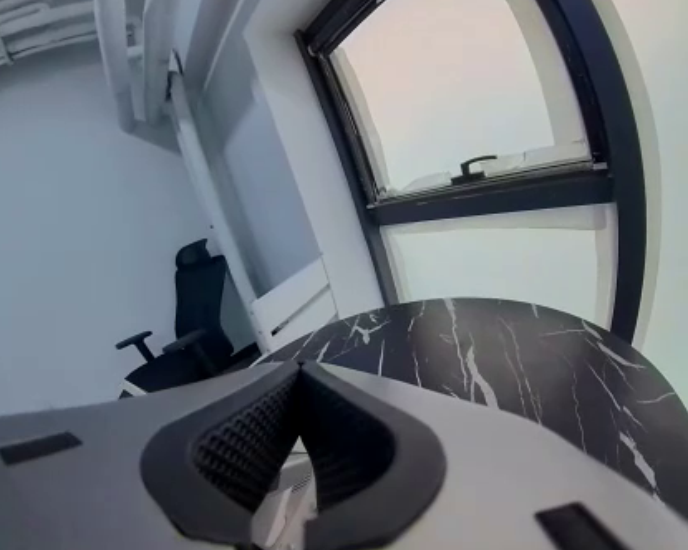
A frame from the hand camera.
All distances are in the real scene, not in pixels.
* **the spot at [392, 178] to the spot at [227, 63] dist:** 37.9 in.
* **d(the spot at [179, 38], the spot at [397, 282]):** 69.2 in.
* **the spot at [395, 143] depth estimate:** 36.3 in.
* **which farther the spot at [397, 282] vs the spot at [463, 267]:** The spot at [397, 282].
